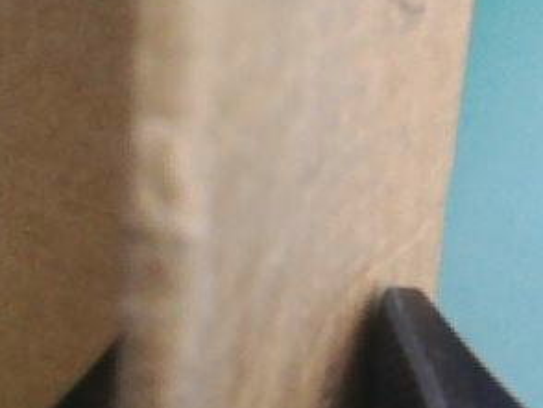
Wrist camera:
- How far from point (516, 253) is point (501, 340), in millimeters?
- 48 millimeters
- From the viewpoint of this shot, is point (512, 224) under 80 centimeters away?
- Yep
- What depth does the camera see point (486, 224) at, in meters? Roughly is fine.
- 0.50 meters
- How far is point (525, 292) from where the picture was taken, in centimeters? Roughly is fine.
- 48 centimeters
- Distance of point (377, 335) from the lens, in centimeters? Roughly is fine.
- 11 centimeters
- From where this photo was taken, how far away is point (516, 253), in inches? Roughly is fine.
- 19 inches
